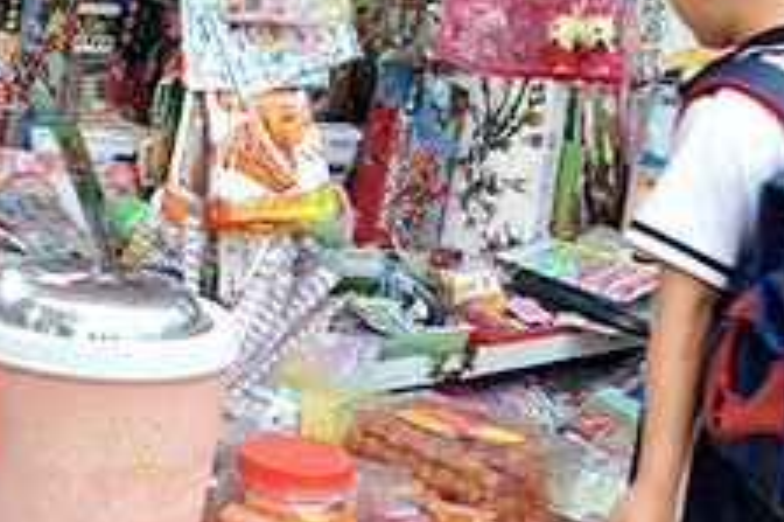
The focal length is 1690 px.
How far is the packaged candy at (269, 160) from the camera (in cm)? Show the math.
Opposite edges: (269, 92), (269, 229)
Real size: about 25.4 cm
Apparent size = 229 - 92 = 137 px
Depth = focal length * real size / apparent size = 1690 * 25.4 / 137 = 313.3 cm
